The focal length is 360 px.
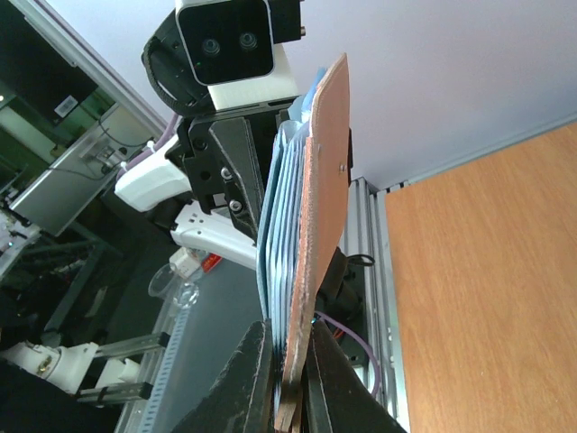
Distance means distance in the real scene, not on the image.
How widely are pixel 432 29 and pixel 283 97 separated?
0.48 meters

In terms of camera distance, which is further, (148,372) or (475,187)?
(148,372)

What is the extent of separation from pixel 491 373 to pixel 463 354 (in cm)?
3.8

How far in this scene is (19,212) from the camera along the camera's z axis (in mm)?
770

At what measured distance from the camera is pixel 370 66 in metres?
0.61

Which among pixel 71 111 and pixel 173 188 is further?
pixel 71 111

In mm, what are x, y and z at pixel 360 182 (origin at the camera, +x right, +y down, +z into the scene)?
(163, -69, 782)

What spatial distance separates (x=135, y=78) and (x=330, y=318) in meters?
0.57

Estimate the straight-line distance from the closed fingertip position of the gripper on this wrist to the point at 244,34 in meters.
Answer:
0.14

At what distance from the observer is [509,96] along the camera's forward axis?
614 mm

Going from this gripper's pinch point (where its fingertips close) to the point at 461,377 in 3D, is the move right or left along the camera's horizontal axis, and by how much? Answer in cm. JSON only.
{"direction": "right", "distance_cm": 21.5}

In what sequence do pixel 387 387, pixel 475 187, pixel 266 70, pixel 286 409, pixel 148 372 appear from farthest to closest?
pixel 148 372, pixel 475 187, pixel 387 387, pixel 266 70, pixel 286 409

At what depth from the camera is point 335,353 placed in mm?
73

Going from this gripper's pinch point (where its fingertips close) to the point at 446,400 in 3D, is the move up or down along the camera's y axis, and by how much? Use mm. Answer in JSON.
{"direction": "down", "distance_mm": 192}

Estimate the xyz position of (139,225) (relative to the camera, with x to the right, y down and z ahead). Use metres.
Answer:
(-0.209, 0.017, 0.505)

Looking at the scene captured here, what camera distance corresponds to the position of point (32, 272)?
3352 mm

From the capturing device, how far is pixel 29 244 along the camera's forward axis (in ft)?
9.65

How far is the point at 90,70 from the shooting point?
65.8 centimetres

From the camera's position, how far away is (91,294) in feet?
10.44

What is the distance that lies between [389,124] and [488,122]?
17.9 cm

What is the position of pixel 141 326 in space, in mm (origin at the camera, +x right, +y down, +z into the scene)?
(-989, 770, 2423)

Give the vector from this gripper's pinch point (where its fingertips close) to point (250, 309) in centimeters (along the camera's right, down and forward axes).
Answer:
(-7.4, 16.4, 63.7)

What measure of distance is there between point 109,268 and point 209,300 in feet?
9.67

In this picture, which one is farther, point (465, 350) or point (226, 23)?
point (465, 350)

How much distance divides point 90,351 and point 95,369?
0.05m

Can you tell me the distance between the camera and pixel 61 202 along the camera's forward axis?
82.9 cm

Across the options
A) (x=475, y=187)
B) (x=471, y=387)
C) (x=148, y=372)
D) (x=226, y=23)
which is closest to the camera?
(x=226, y=23)
